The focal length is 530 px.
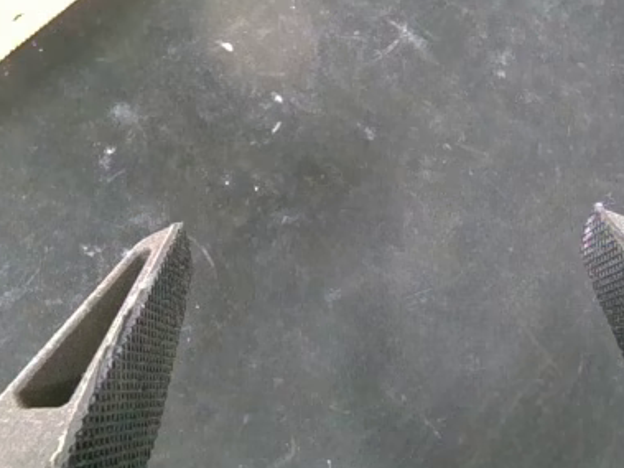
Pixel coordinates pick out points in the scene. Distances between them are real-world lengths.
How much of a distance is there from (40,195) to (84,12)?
0.318 feet

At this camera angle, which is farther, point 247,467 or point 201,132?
point 201,132

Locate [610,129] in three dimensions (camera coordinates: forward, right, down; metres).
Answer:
(0.297, 0.172, -0.060)

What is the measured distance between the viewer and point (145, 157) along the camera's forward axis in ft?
0.86

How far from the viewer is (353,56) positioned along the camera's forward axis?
289mm

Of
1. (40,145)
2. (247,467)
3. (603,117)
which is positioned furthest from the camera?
(603,117)

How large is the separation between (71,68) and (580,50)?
0.919 ft

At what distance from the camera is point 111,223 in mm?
255

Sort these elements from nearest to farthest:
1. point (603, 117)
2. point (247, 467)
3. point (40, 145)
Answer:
point (247, 467)
point (40, 145)
point (603, 117)

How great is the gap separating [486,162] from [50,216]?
0.22 meters

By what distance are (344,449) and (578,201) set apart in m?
0.18

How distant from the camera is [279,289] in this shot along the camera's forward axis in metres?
0.26

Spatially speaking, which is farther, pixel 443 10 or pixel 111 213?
pixel 443 10

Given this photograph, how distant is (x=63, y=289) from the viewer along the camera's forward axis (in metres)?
0.24

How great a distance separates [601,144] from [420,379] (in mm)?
171

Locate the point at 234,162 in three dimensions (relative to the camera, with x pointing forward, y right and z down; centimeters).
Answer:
(26.8, -3.8, -3.5)

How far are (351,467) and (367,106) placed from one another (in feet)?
0.59

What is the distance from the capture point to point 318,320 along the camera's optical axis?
255 mm

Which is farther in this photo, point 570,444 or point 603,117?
point 603,117

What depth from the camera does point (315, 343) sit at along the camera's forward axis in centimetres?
25.2

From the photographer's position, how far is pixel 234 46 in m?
0.28

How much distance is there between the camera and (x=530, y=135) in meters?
0.29

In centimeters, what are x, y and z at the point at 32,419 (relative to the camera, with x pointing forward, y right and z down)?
(7.3, -3.8, 2.5)
